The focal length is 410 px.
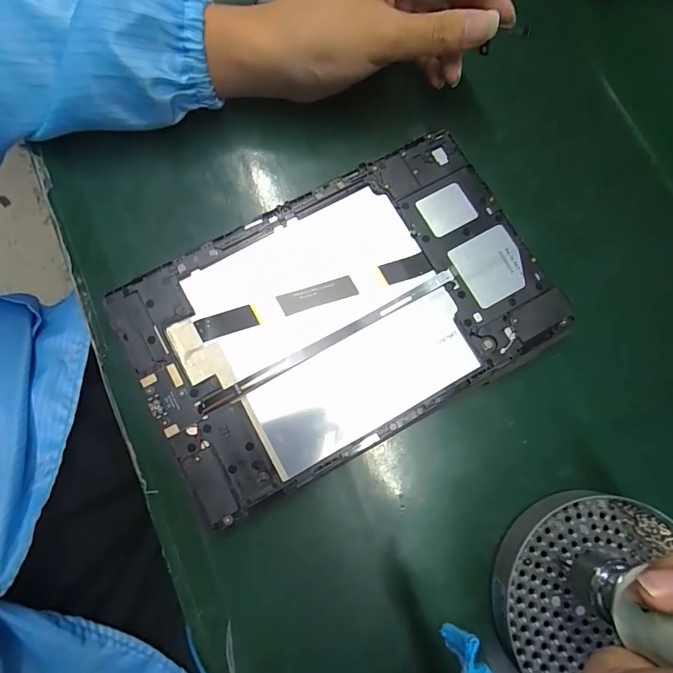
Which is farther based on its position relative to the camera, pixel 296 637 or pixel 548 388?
pixel 548 388

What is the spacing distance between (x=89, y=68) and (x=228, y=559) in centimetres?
28.2

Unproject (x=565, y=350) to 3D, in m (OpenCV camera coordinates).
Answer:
(0.146, 0.009, 0.261)

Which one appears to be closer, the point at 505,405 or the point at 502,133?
the point at 505,405

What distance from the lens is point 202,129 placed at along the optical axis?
0.914ft

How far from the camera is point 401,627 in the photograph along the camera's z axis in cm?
22.6

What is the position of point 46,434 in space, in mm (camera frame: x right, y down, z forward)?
(-237, 80, 336)

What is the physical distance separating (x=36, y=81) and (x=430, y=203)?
24.2 centimetres

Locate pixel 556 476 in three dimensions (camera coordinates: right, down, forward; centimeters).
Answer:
(13.1, 8.4, 24.5)

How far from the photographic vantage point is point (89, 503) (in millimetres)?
337

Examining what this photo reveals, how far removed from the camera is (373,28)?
0.23 meters

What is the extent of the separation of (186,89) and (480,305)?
0.718 feet

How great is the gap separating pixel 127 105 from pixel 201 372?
0.543 feet

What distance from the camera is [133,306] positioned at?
0.784ft

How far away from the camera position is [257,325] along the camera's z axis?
9.51 inches

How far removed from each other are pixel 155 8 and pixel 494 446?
30.9cm

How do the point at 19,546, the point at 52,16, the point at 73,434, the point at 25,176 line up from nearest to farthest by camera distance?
the point at 52,16
the point at 19,546
the point at 73,434
the point at 25,176

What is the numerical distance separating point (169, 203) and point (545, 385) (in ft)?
0.88

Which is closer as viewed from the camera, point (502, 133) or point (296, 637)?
point (296, 637)

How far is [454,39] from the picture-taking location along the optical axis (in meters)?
0.23

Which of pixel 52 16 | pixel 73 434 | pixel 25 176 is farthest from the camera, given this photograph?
pixel 25 176

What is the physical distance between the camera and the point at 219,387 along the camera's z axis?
0.23 meters

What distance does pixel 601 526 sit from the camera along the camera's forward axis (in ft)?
0.75
